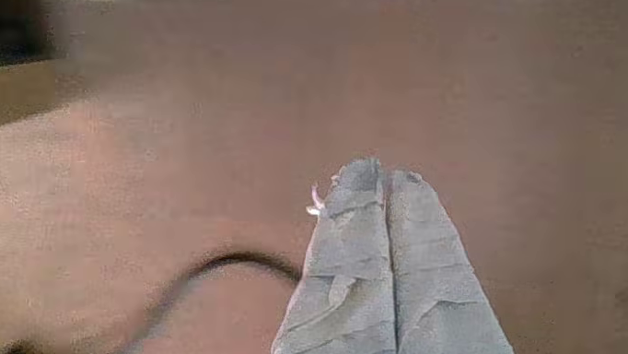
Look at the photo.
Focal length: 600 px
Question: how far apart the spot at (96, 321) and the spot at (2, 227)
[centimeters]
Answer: 12.9 cm

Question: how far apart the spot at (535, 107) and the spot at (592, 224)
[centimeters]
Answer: 12.3 cm

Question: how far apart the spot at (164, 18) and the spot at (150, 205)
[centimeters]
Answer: 17.0 cm

